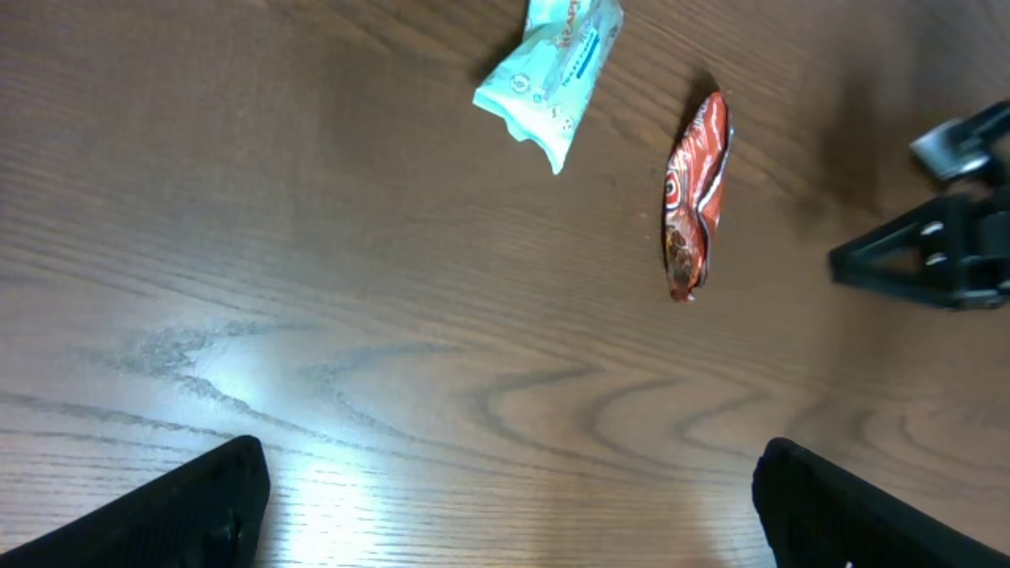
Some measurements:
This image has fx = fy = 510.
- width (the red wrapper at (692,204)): 4.4 cm
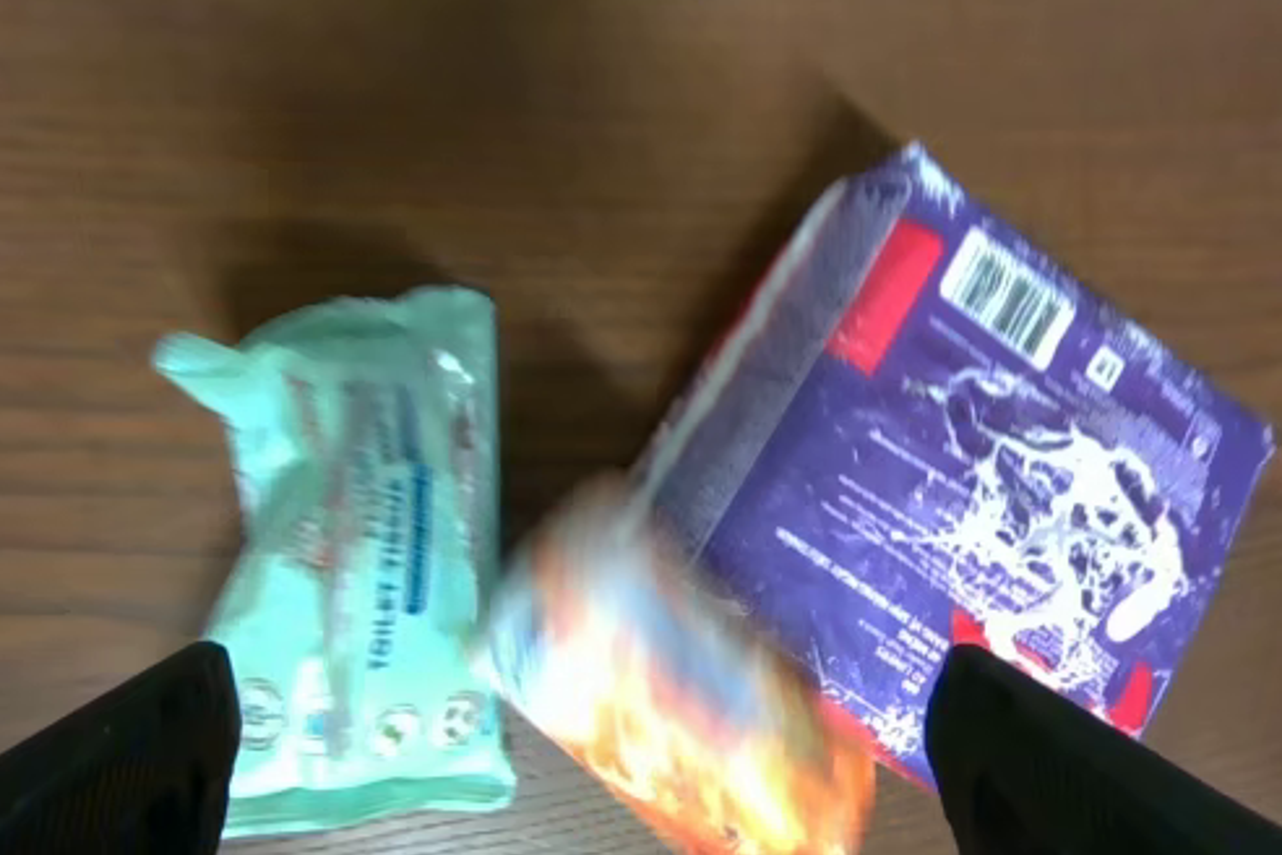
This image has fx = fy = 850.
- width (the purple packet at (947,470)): 13.3 cm
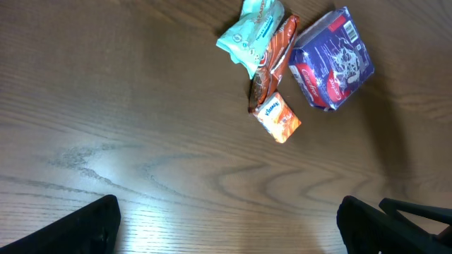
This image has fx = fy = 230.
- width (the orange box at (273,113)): 5.1 cm
